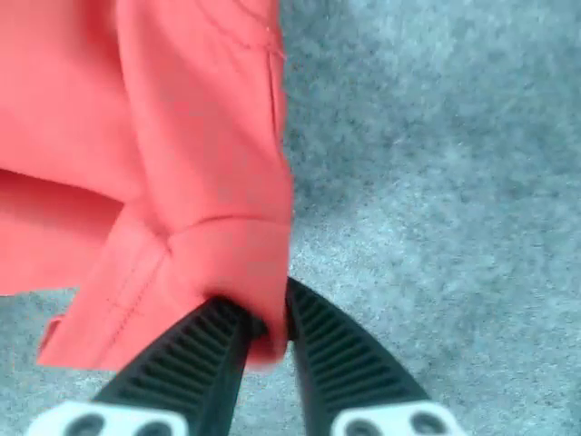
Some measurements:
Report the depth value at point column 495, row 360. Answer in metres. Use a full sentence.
Seen from the camera, point column 495, row 360 lies at a depth of 0.231 m.
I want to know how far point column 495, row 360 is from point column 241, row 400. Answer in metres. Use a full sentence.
The Euclidean distance from point column 495, row 360 to point column 241, row 400 measures 0.149 m.
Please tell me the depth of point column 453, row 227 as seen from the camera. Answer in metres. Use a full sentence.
Point column 453, row 227 is at a depth of 0.200 m.
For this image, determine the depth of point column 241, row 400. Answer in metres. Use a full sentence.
In this image, the depth of point column 241, row 400 is roughly 0.247 m.
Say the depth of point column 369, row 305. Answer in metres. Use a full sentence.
The z-distance from the camera to point column 369, row 305 is 0.219 m.
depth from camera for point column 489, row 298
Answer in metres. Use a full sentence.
From the viewpoint of this photo, point column 489, row 298 is 0.215 m away.
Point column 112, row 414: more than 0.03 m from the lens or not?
yes
